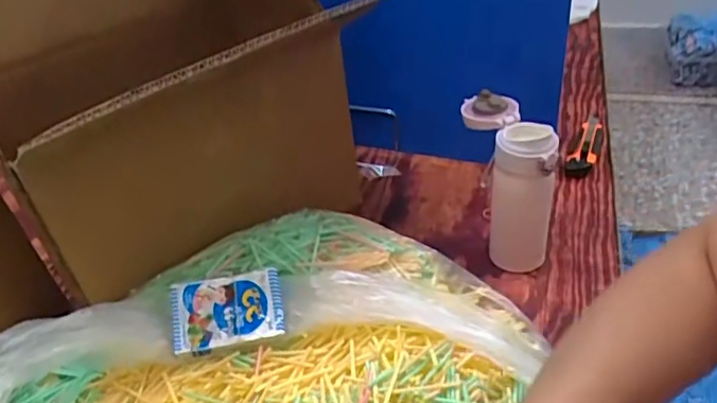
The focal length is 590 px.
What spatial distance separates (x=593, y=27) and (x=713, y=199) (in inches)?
32.23

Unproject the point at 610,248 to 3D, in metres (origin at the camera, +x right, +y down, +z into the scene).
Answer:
(0.313, 0.059, 0.735)

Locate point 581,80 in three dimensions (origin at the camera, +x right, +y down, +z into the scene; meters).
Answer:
(0.407, -0.222, 1.080)

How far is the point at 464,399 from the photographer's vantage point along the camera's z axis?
49.6cm

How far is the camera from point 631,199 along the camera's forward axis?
5.861 ft

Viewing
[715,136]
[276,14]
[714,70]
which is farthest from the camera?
[714,70]

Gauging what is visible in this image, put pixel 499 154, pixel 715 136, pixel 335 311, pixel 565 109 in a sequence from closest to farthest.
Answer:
pixel 335 311 < pixel 499 154 < pixel 565 109 < pixel 715 136

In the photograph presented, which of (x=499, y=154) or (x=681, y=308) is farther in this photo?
(x=499, y=154)

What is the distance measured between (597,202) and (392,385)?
1.494 feet

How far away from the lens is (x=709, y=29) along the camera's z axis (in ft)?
7.122

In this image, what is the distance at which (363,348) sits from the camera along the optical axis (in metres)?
0.559

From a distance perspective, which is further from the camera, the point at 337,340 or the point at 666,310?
the point at 337,340

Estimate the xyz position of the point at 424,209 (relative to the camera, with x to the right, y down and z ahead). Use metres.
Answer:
(0.096, 0.012, 0.859)

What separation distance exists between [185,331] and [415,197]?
1.382 ft

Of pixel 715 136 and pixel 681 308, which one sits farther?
pixel 715 136

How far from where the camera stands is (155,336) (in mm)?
565

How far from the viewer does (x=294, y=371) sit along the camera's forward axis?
0.558 m

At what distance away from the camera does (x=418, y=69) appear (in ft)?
2.660

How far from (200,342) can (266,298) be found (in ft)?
0.246

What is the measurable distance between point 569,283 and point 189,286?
430 mm

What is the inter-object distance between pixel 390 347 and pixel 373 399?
2.32 inches

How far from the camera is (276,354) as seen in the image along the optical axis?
0.577 metres

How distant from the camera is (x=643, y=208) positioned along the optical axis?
176.7 cm
